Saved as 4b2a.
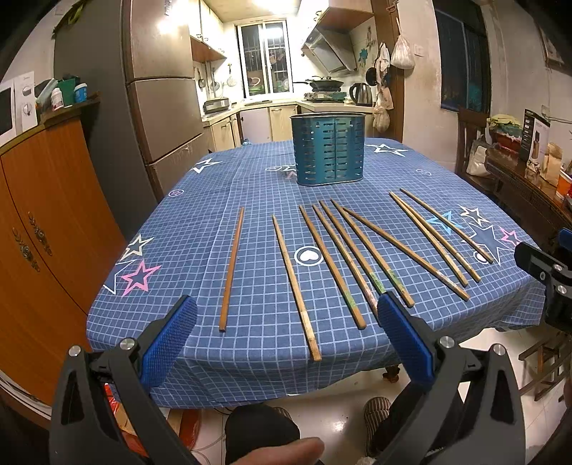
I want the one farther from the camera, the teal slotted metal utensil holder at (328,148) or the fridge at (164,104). fridge
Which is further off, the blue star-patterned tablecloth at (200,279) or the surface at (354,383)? surface at (354,383)
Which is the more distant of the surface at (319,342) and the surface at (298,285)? surface at (298,285)
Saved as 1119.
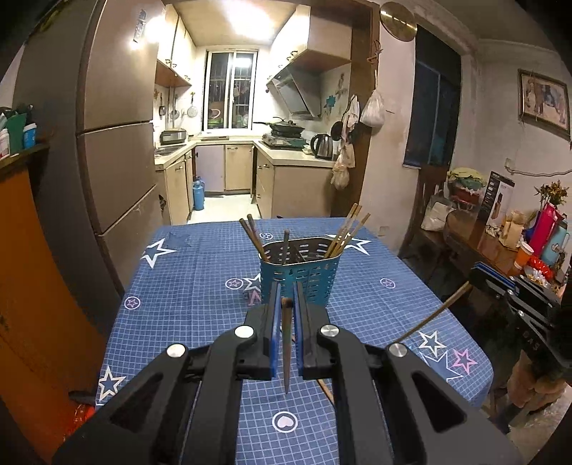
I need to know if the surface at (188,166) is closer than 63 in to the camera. Nope.
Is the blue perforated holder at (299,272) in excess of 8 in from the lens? Yep.
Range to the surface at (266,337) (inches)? 3
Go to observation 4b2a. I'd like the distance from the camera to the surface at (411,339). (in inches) 3
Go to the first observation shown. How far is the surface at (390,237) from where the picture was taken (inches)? 11
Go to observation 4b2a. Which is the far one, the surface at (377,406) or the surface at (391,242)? surface at (377,406)
